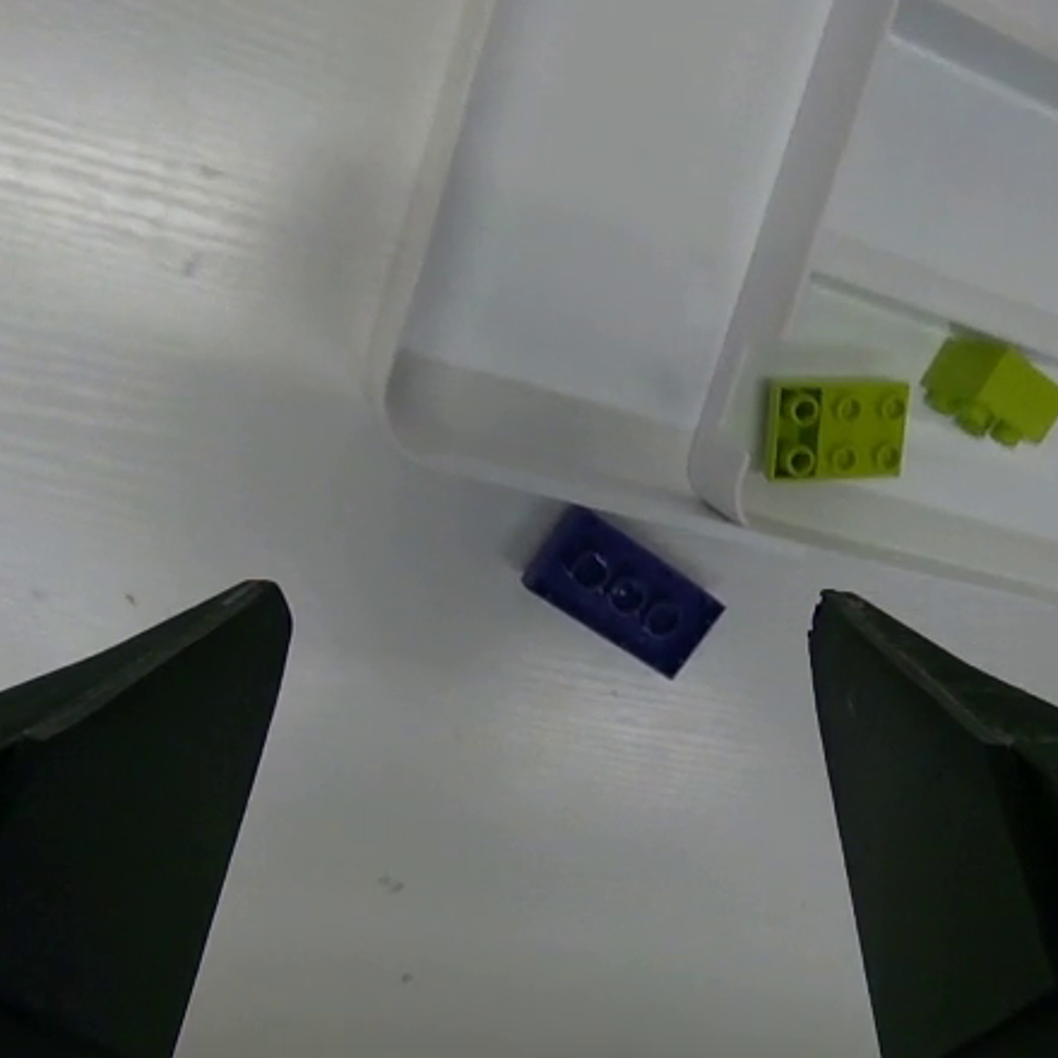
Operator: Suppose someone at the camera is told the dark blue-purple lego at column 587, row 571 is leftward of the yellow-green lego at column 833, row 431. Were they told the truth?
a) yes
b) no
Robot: a)
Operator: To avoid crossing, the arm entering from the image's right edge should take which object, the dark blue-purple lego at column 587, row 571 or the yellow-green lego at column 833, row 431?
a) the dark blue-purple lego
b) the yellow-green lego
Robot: b)
